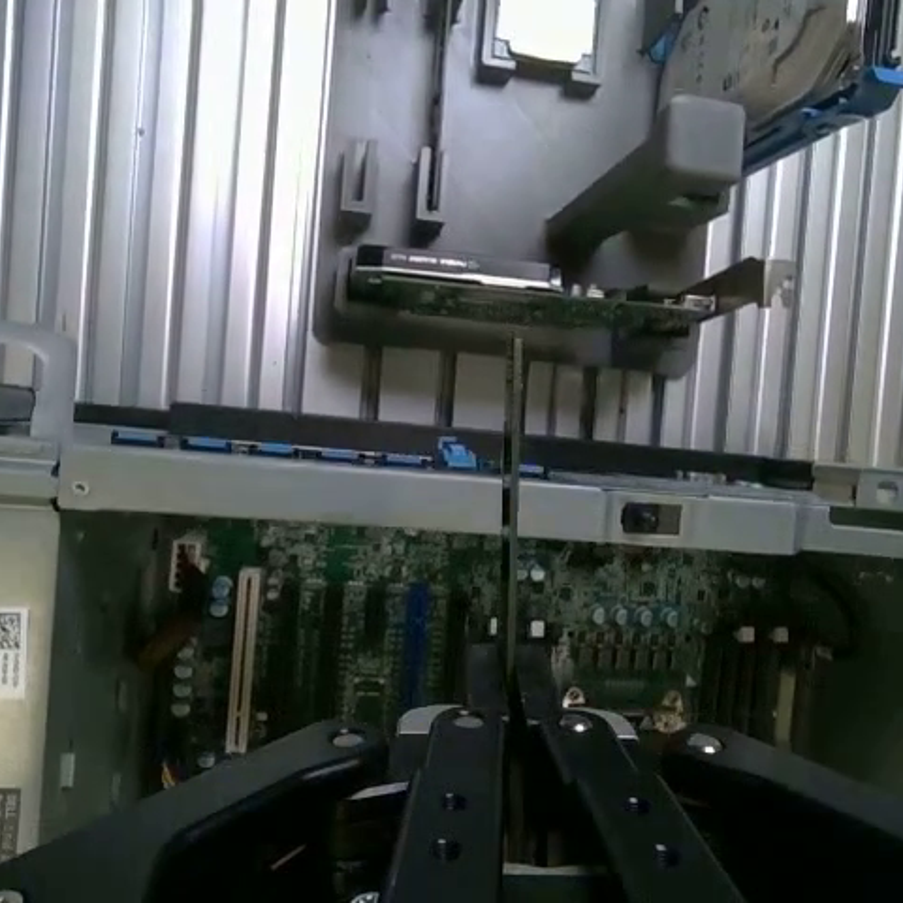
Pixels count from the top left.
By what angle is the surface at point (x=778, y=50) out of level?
88 degrees
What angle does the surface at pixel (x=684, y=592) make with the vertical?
89 degrees
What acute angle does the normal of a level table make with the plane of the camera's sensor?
79 degrees
